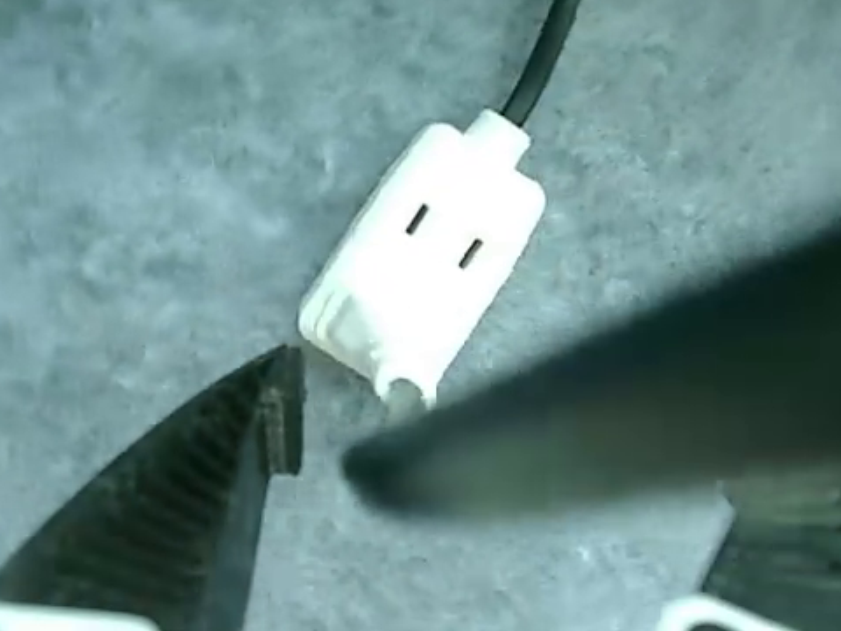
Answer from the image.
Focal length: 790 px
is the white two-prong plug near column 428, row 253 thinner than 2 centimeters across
no
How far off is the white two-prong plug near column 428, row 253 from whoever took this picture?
It's about 6.1 inches away.
